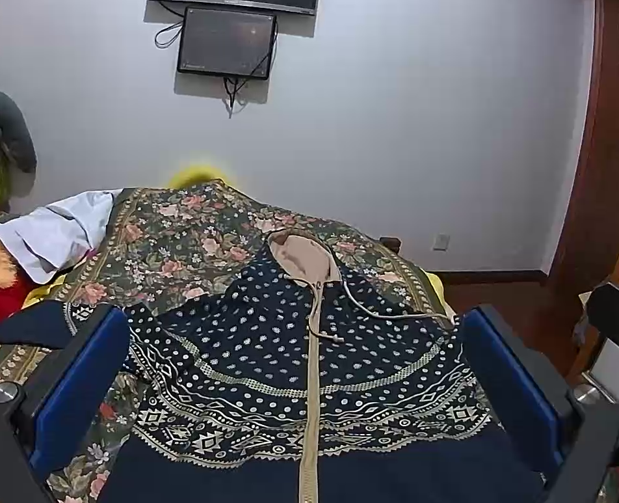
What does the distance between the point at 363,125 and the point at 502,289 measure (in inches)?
52.16

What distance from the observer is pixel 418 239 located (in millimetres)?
2107

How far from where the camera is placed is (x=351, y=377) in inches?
20.68

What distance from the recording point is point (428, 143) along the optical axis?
1.893m

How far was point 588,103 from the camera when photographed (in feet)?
6.208

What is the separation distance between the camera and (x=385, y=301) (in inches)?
27.95

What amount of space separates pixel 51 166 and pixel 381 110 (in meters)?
1.620

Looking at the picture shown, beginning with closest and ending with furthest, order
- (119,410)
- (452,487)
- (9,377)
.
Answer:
(452,487), (9,377), (119,410)

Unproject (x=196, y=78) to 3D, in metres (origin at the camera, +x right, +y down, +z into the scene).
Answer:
(-0.499, -0.750, 1.582)

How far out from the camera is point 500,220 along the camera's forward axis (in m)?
2.169

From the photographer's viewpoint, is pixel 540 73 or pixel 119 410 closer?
pixel 119 410

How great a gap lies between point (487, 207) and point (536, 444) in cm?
227.2

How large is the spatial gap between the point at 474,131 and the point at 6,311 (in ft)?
6.860

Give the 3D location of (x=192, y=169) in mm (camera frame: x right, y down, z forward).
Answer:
(-538, -368, 1746)

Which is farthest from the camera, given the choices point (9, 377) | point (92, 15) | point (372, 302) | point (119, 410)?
point (92, 15)

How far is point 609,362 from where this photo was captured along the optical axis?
117.6 cm

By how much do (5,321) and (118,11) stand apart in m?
1.518

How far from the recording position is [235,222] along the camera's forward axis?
1.020 m

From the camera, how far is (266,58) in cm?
153.9

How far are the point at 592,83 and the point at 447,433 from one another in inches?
95.19

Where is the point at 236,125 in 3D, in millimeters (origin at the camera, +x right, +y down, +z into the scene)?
(-328, -561, 1703)

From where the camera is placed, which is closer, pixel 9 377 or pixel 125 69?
pixel 9 377

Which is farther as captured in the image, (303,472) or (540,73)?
(540,73)
